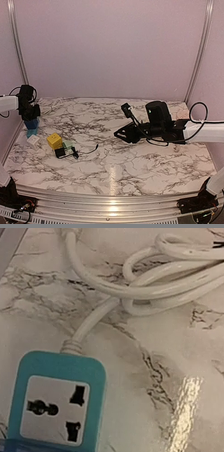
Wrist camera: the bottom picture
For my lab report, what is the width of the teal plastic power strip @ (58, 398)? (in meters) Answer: It measures about 0.050m.
